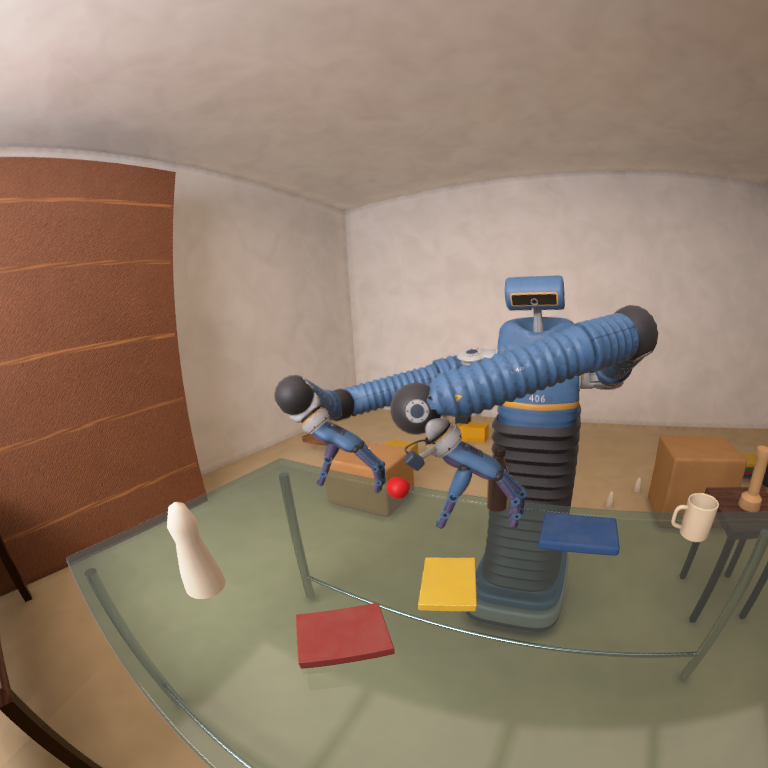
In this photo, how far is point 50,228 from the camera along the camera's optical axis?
4.127 ft

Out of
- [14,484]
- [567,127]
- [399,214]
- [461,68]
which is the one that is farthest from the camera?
[399,214]

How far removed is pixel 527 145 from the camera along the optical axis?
264.2 cm

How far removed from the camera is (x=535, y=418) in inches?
44.12

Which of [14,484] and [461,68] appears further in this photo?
[461,68]

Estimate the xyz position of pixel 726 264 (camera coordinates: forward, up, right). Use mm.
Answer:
(2392, 1358, 3893)

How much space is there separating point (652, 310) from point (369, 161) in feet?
11.488

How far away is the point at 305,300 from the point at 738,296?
5.326 m

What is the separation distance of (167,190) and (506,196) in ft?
11.797

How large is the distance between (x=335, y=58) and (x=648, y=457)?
13.006ft

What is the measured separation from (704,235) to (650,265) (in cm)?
86.7

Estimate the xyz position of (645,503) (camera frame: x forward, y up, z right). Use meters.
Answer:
(1.847, -0.837, 1.831)

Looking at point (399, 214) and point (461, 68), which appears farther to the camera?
point (399, 214)

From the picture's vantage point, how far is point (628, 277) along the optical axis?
10.161ft

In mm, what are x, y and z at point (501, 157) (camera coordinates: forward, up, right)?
(2979, 2391, 1240)

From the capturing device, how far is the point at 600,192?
9.909 ft

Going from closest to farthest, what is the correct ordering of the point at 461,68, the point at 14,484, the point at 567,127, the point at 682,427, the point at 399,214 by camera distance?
the point at 14,484 < the point at 461,68 < the point at 567,127 < the point at 682,427 < the point at 399,214

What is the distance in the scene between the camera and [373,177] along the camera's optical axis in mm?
3552

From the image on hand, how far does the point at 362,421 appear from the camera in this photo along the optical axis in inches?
177.15

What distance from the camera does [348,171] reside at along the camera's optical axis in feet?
10.904

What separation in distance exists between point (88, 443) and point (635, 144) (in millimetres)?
5116

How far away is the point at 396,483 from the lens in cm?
99.2
